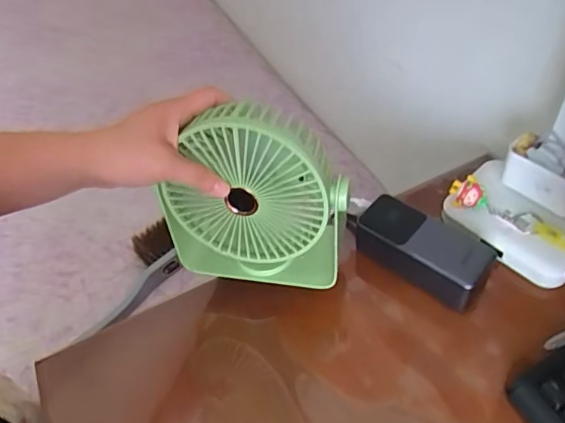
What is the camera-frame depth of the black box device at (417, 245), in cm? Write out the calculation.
Edge pixels: (363, 211), (482, 286)
Actual span across the line of sight ~ 13.9 cm
Span in pixels = sqrt((482 - 363)**2 + (286 - 211)**2) = 141 px
Focal length ~ 500 px
Depth = focal length * actual span / span in pixels = 500 * 13.9 / 141 = 49.3 cm
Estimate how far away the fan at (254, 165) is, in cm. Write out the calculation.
Edge pixels: (157, 193), (349, 193)
Actual span across the line of sight ~ 16.9 cm
Span in pixels = 349 - 157 = 192 px
Depth = focal length * actual span / span in pixels = 500 * 16.9 / 192 = 44.0 cm
